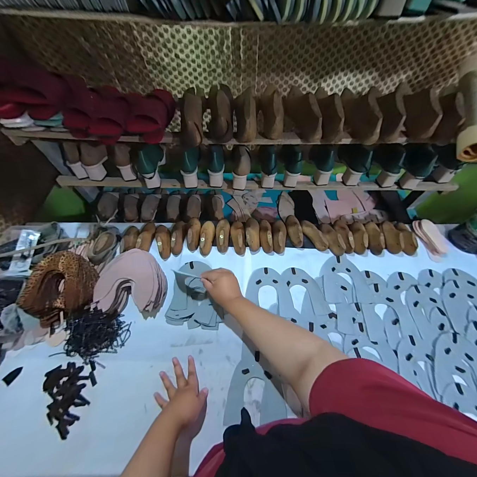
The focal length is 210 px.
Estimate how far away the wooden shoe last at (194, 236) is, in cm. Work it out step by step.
Edges: (195, 218), (191, 251)
True span ≈ 12.3 cm
Span in pixels = √((195 − 191)² + (251 − 218)²) = 33 px
Depth = focal length × true span ÷ span in pixels = 210 × 12.3 ÷ 33 = 78.3 cm
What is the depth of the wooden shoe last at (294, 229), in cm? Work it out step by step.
Edges: (290, 215), (298, 248)
True span ≈ 12.5 cm
Span in pixels = √((298 − 290)² + (248 − 215)²) = 34 px
Depth = focal length × true span ÷ span in pixels = 210 × 12.5 ÷ 34 = 77.2 cm
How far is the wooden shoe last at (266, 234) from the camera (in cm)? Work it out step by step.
Edges: (264, 219), (267, 253)
True span ≈ 12.1 cm
Span in pixels = √((267 − 264)² + (253 − 219)²) = 34 px
Depth = focal length × true span ÷ span in pixels = 210 × 12.1 ÷ 34 = 74.7 cm
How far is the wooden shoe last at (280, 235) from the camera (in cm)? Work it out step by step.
Edges: (278, 220), (281, 253)
True span ≈ 12.0 cm
Span in pixels = √((281 − 278)² + (253 − 220)²) = 33 px
Depth = focal length × true span ÷ span in pixels = 210 × 12.0 ÷ 33 = 76.4 cm
